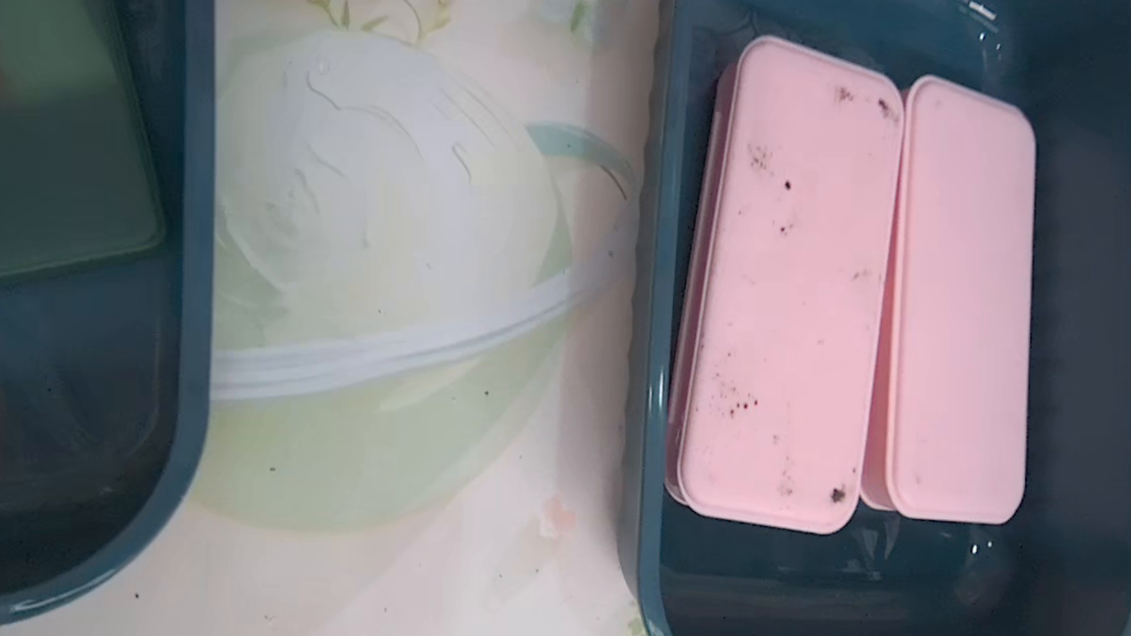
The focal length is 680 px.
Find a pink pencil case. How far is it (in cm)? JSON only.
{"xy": [797, 205], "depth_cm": 31.0}
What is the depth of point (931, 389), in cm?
32.8
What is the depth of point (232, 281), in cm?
26.5
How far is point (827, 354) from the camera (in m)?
0.309
